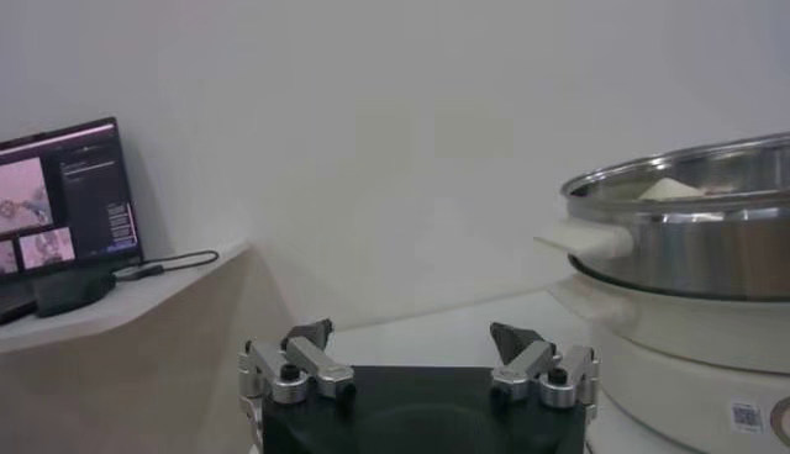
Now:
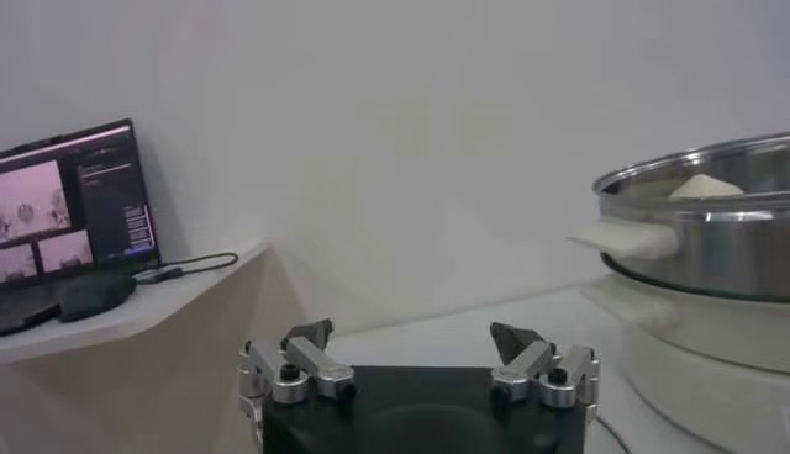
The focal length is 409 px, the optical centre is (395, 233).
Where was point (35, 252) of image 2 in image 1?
[16, 249]
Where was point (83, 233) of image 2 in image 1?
[65, 231]
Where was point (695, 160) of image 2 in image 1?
[659, 165]
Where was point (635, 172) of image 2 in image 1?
[603, 175]
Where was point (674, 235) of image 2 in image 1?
[630, 235]
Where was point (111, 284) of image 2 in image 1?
[91, 280]
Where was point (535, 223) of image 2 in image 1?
[514, 225]
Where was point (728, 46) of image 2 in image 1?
[700, 55]
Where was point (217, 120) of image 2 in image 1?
[202, 119]
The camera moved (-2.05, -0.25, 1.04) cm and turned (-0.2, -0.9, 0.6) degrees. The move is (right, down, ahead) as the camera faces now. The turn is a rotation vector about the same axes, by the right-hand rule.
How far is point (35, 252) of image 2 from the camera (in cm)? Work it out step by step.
In image 1: (16, 249)
Lens distortion: small
Corrected for the turn = (16, 249) rotated by (0.2, 0.9, -0.6) degrees = (28, 251)
Parallax in x = 28 − 35 = -7 px, too small to triangulate
Depth ≈ 71.4 cm
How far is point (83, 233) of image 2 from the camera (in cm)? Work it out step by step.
In image 1: (65, 231)
Lens distortion: small
Corrected for the turn = (65, 231) rotated by (0.2, 0.9, -0.6) degrees = (75, 233)
Parallax in x = 75 − 83 = -8 px, too small to triangulate
Depth ≈ 70.3 cm
